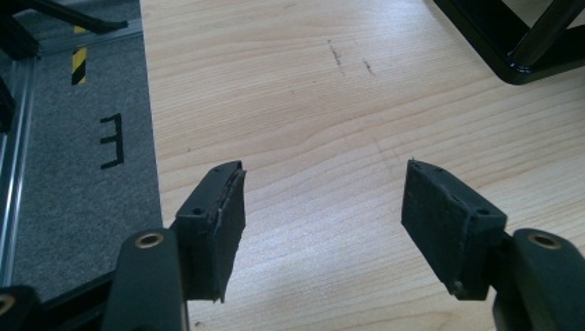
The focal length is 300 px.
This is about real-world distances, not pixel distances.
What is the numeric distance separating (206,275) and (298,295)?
0.338 ft

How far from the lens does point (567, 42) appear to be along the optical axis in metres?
0.220

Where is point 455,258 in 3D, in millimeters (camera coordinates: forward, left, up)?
(74, -41, -23)

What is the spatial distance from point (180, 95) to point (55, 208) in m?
0.848

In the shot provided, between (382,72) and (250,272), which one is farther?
(382,72)

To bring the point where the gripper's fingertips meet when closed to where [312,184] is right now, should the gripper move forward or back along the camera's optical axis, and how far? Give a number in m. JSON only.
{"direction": "forward", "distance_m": 0.078}

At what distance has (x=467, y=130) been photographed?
204 mm

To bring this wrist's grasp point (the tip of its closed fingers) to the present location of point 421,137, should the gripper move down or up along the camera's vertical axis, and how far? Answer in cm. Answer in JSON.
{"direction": "up", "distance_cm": 2.7}

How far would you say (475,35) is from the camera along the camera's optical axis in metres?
0.234

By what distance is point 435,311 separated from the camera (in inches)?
6.15

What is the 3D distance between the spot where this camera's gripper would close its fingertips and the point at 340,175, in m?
0.083

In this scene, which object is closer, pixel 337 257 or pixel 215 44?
pixel 337 257

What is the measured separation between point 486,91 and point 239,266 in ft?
0.694

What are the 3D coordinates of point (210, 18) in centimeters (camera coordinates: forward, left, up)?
(26.8, 7.4, 13.3)

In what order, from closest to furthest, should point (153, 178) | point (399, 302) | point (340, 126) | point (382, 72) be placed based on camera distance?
point (399, 302) < point (340, 126) < point (382, 72) < point (153, 178)

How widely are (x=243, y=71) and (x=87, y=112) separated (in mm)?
973

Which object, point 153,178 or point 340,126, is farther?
point 153,178

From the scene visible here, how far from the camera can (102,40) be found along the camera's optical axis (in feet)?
3.667

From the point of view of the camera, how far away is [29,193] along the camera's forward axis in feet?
2.799

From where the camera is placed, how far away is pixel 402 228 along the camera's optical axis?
17.6 centimetres

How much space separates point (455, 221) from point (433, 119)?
0.508ft

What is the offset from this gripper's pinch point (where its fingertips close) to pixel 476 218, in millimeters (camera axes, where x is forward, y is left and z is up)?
(-45, -33, -5)

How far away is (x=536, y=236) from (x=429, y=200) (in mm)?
26

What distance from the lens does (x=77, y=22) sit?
1.066 metres

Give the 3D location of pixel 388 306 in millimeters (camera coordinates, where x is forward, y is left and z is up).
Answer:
(158, -51, -75)

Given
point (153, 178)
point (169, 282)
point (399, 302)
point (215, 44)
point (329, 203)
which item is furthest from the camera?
point (153, 178)

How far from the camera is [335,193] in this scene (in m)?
0.188
